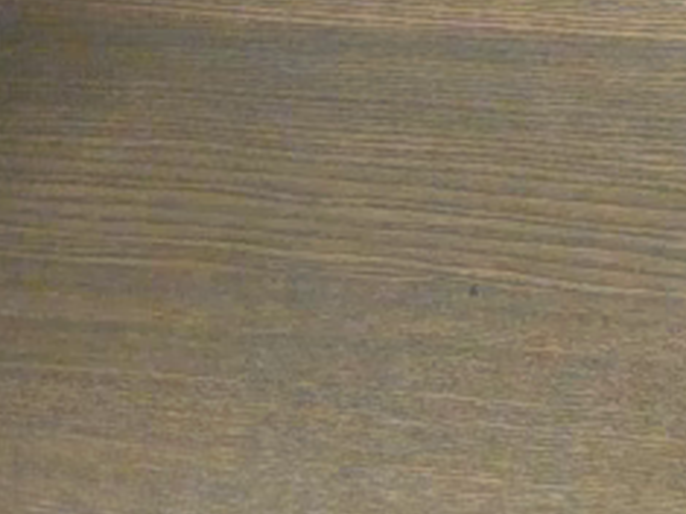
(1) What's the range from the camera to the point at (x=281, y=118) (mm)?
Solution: Roughly 409 millimetres.
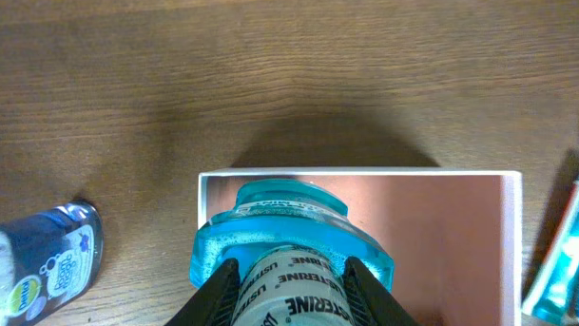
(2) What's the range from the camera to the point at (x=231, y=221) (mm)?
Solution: Roughly 113 millimetres.
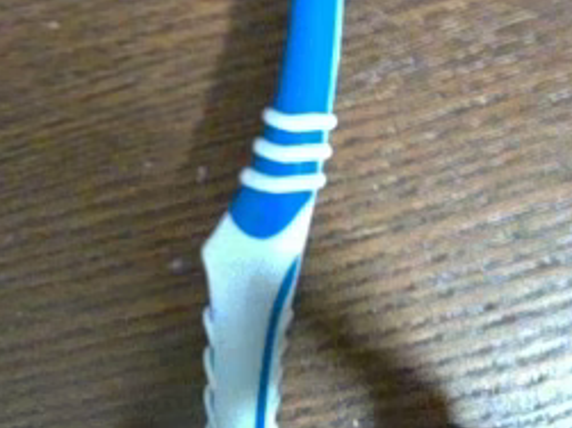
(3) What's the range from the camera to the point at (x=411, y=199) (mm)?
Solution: Roughly 96 millimetres.
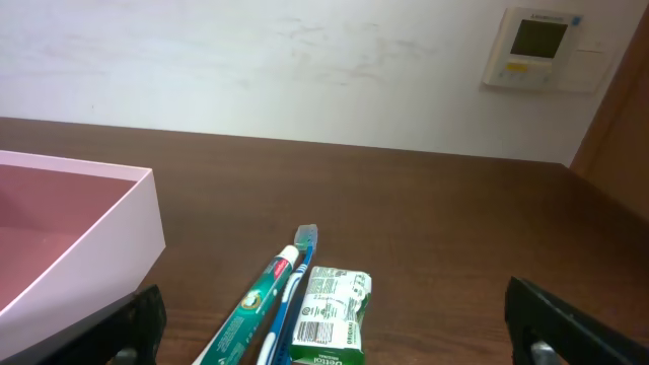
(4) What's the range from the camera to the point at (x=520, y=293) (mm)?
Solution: Roughly 82 millimetres.
